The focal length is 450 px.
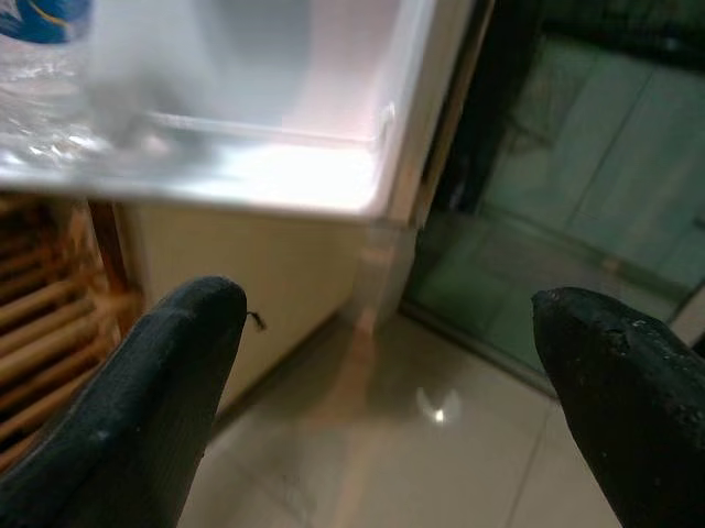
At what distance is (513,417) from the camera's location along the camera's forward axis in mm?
982

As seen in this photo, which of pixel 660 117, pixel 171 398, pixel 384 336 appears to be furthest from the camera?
pixel 384 336

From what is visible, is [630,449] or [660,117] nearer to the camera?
[630,449]

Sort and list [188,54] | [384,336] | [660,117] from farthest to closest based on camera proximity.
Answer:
1. [384,336]
2. [660,117]
3. [188,54]

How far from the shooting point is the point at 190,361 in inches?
2.78

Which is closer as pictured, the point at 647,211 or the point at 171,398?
the point at 171,398

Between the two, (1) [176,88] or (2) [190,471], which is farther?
(1) [176,88]

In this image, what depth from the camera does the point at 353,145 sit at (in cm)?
32.5

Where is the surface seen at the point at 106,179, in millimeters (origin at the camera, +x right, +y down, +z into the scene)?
(-171, -55, 307)

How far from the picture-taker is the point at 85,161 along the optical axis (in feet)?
1.011

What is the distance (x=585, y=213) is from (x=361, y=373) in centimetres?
59.8

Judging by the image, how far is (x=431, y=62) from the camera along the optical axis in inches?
10.37

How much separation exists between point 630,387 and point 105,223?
53.3cm

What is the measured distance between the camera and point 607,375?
0.074m

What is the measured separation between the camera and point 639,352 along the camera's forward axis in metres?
0.069

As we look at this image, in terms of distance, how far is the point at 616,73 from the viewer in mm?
844

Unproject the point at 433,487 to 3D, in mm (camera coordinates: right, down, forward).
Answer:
(156, 442, 858)

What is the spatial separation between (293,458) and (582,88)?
0.921 metres

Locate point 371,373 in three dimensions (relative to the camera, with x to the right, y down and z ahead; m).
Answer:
(0.045, 0.265, 1.034)

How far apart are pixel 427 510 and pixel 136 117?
2.710 ft

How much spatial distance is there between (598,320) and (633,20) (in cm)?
99.5

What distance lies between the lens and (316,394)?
96.7 cm

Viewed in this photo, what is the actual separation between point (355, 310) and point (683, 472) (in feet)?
3.465
